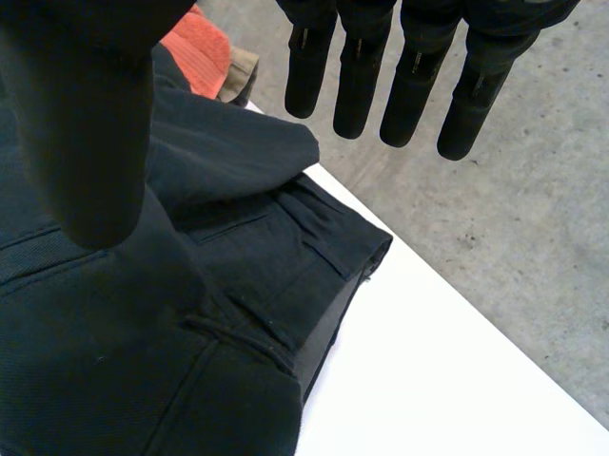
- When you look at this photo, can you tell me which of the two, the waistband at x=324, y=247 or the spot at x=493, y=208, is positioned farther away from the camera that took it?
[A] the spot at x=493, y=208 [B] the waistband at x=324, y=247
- [A]
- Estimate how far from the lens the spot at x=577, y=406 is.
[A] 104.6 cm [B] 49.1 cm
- [B]
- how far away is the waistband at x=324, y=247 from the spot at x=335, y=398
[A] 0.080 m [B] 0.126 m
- [B]
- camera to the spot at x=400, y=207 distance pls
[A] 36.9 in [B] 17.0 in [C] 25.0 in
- [C]
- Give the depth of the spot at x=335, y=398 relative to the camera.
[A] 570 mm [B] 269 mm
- [B]
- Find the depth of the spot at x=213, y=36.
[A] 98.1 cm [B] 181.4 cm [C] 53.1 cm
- [C]
